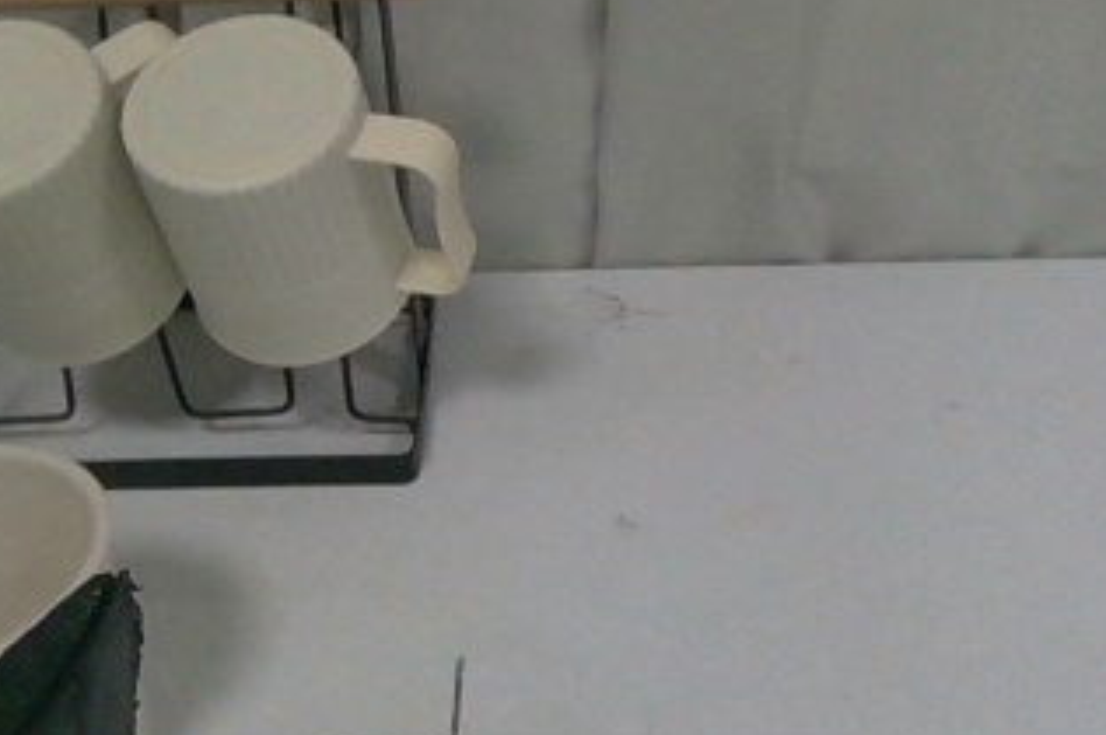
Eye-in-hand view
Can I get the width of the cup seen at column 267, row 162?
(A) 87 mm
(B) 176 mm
A
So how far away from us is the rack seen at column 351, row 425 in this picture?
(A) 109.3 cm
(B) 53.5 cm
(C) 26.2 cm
B
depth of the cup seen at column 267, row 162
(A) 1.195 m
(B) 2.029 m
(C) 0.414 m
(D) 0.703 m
C
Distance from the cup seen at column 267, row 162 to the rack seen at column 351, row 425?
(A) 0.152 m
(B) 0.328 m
A
